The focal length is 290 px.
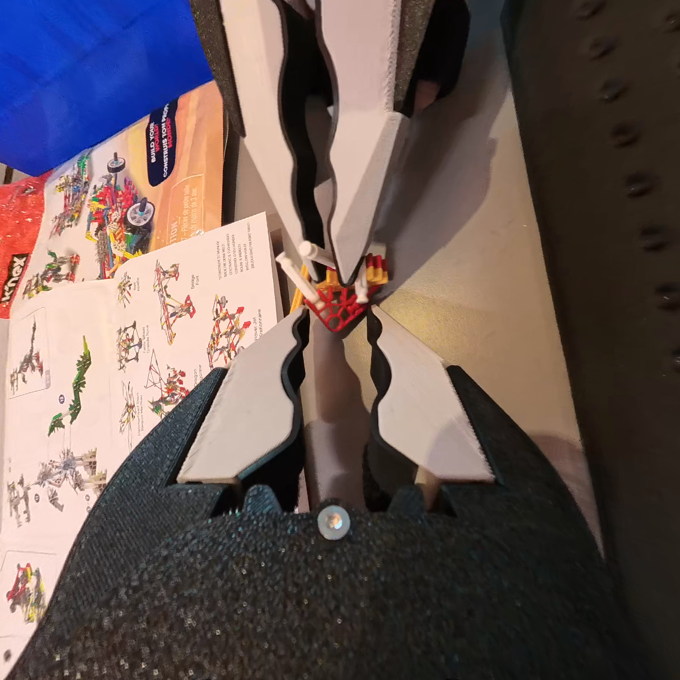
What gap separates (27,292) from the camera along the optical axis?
0.266m

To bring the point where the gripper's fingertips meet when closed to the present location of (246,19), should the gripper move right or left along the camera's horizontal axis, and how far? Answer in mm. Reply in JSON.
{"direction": "left", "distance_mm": 31}

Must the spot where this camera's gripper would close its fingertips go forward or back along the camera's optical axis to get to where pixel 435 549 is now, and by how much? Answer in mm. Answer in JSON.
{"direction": "back", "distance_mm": 104}

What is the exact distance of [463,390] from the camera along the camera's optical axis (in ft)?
0.279

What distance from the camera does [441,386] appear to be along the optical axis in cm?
8.6

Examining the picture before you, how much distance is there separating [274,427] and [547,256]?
135mm

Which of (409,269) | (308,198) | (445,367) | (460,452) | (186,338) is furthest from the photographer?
(186,338)

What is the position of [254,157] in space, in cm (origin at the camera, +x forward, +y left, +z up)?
(11.6, 3.5, 7.4)

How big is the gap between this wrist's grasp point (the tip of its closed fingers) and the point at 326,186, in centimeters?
8.5

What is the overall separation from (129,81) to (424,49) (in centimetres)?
26.8

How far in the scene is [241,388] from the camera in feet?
0.282

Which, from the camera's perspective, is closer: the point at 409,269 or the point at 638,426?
the point at 638,426

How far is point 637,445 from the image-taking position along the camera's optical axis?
0.097 m

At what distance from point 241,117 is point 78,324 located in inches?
8.01

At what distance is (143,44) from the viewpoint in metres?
0.201

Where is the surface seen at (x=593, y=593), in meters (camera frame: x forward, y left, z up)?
(0.046, -0.041, -0.041)

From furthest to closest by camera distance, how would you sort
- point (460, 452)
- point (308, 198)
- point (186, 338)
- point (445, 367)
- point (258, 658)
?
point (186, 338) > point (308, 198) > point (445, 367) > point (460, 452) > point (258, 658)

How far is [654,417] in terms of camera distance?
0.310 feet

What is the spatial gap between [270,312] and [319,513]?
12.1 cm

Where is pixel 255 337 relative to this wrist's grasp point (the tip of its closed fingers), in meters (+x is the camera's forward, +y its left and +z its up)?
(0.008, 0.047, -0.014)

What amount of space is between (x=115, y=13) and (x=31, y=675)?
0.309m

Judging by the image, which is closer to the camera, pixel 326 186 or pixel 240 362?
pixel 240 362

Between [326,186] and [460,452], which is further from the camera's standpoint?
[326,186]

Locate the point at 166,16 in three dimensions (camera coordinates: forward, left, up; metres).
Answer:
(0.186, 0.113, 0.211)

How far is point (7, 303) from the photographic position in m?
0.274

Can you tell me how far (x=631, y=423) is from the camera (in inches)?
3.87

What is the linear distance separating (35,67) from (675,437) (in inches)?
16.39
